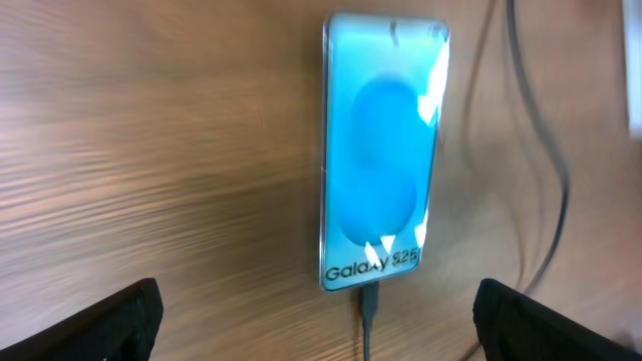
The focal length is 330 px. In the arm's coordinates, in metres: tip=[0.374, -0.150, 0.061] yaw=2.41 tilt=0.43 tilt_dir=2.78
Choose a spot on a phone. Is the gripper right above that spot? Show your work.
Phone: at (386, 54)
Going straight down, the gripper lands at: (259, 207)
Offset right in the image ~ 0.063 m
Offset up in the image ~ 0.072 m
Image right, in the arm's axes = (cos(yaw), sin(yaw)) = (cos(2.41), sin(2.41)) = (-0.744, 0.668)
Image up, in the arm's axes = (-sin(yaw), cos(yaw)) = (-0.668, -0.744)
Move = offset right * image right + offset up * image up = 0.063 * (-0.744, 0.668) + 0.072 * (-0.668, -0.744) = (-0.095, -0.011) m
New position = tip + move = (0.374, -0.150) + (-0.095, -0.011) = (0.279, -0.161) m
Length of the move = sqrt((-0.095)**2 + (-0.011)**2) = 0.096 m
Lined up (within 0.02 m)? 0.096 >= 0.02, so no
